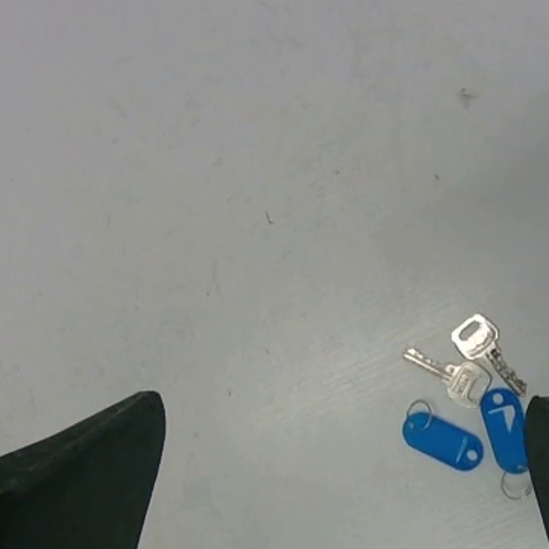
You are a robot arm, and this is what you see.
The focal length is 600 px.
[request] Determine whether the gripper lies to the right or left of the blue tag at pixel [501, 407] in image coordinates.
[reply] left
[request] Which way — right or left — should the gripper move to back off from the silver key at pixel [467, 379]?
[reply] left
